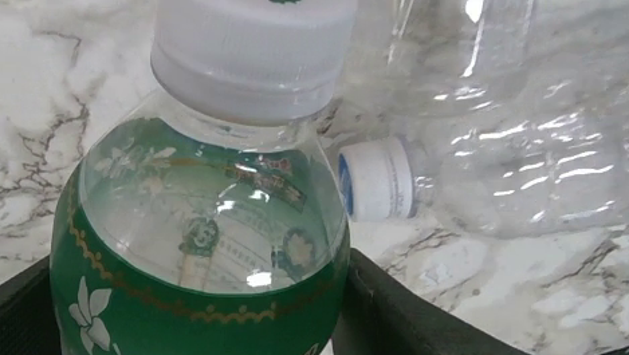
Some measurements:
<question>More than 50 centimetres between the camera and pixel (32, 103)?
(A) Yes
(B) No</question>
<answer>B</answer>
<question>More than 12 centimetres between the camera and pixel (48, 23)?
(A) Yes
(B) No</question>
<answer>A</answer>
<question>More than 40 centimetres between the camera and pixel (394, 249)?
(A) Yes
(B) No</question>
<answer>B</answer>
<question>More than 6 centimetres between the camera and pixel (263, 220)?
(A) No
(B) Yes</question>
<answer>B</answer>
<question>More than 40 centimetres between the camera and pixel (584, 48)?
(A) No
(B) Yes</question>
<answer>A</answer>
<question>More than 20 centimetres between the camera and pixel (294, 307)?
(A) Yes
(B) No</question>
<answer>B</answer>
